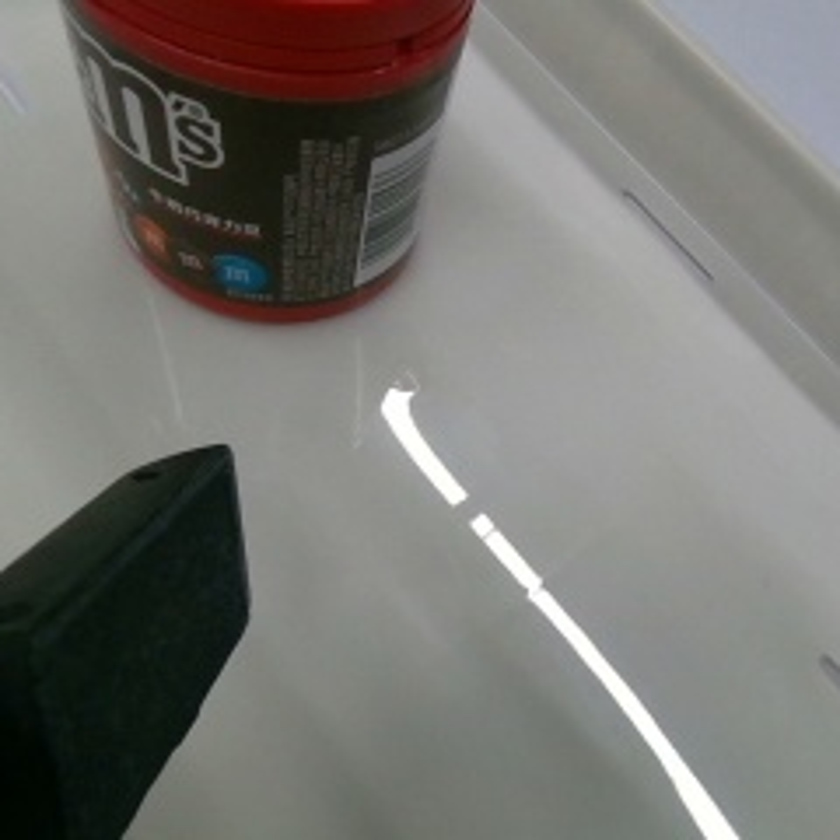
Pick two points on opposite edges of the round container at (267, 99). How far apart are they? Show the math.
Physical size: about 5.7 cm
Opposite edges: (103, 161), (428, 161)
Size in pixels = 428 - 103 = 325 px
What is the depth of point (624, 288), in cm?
19.6
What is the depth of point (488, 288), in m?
0.183
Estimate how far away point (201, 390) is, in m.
0.151
